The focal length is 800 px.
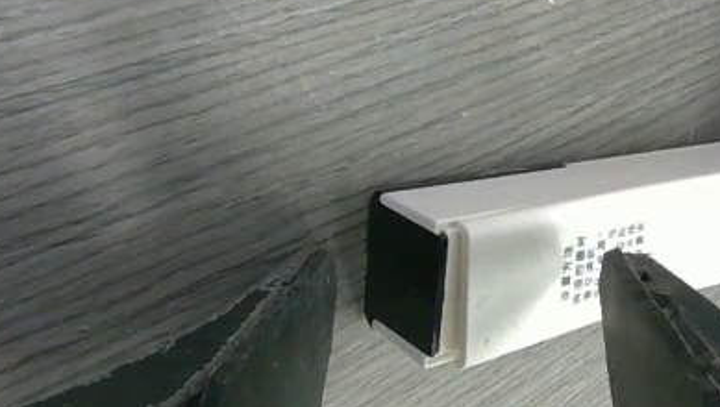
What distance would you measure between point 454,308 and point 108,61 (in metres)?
0.07

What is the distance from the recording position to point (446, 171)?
167mm

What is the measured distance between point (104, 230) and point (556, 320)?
0.273ft

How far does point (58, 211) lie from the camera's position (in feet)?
0.42

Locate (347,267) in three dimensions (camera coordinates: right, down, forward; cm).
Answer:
(-0.2, 1.2, 16.0)

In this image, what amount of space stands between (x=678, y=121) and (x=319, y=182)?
0.356 ft

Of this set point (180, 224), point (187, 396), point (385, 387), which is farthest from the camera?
point (385, 387)

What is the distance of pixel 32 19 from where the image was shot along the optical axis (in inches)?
4.73

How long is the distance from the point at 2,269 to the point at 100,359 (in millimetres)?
22

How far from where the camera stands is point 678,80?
200 mm

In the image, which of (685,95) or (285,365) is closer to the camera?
(285,365)

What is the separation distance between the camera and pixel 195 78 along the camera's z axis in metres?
0.13

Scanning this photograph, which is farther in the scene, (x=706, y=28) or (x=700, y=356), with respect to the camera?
(x=706, y=28)

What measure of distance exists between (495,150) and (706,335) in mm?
84

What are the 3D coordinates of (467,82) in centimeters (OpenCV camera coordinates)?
(2.3, -2.5, 16.4)

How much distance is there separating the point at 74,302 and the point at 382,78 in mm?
65

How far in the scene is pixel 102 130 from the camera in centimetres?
12.9

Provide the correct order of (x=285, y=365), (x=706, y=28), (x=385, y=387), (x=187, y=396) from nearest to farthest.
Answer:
(x=187, y=396) < (x=285, y=365) < (x=385, y=387) < (x=706, y=28)

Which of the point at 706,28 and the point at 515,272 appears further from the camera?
the point at 706,28

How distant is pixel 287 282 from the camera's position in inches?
5.00

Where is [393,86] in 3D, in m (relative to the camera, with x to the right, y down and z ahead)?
(0.007, -0.023, 0.155)

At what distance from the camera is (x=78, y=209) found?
0.13m

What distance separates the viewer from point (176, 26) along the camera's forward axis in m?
0.13
